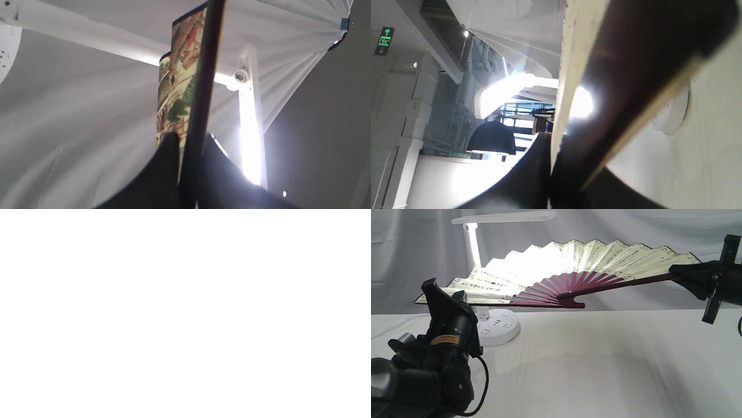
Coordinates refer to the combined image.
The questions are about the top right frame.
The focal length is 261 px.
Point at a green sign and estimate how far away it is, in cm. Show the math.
Pixel: (383, 41)
Endpoints: (380, 55), (388, 27)
Size in the image = √((388 − 380)² + (55 − 27)²) = 29 px
Physical size ≈ 39.3 cm
Depth = focal length × physical size ÷ size in the image = 261 × 39.3 ÷ 29 = 353.7 cm
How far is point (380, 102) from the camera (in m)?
4.43
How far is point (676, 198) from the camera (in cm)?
51.3
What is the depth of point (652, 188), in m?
0.62
